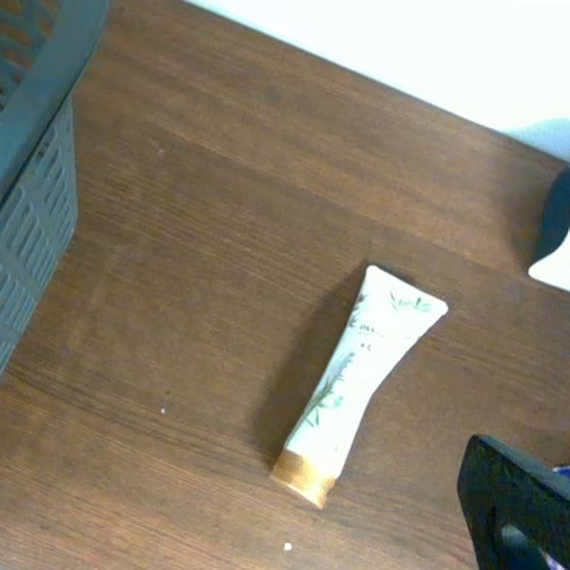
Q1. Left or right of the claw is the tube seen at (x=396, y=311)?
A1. right

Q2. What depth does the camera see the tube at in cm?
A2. 45.5

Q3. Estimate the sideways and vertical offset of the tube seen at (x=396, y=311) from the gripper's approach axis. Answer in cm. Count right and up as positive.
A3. 16.4, -14.7

